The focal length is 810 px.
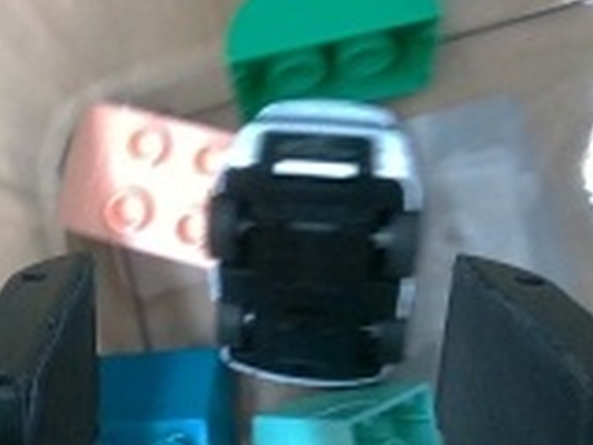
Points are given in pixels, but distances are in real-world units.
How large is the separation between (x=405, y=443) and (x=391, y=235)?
0.047 meters

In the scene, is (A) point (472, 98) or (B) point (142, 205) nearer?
(B) point (142, 205)

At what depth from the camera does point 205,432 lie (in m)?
0.169

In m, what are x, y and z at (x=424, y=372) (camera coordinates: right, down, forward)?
(0.031, 0.038, 0.206)

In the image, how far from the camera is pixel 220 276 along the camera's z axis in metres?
0.172

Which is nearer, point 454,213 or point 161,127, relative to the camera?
point 161,127

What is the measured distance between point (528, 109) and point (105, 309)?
120 millimetres

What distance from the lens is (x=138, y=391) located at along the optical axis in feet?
0.570

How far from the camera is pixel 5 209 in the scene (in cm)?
21.3

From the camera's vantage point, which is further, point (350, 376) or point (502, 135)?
point (502, 135)

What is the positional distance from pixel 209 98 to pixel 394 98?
4.8 centimetres

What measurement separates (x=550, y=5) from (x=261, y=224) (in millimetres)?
104

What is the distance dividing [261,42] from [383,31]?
2.7 centimetres

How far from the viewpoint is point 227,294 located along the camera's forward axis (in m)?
0.175

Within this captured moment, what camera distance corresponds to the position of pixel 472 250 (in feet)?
0.685

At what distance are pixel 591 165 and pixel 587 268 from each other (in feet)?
0.085

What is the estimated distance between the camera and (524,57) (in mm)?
216

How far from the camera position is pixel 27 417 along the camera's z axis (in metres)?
0.070

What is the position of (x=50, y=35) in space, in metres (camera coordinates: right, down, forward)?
(-0.068, -0.052, 0.220)

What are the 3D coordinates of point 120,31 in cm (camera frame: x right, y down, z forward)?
(-4.8, -5.2, 22.0)

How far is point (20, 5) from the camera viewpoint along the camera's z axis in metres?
0.221
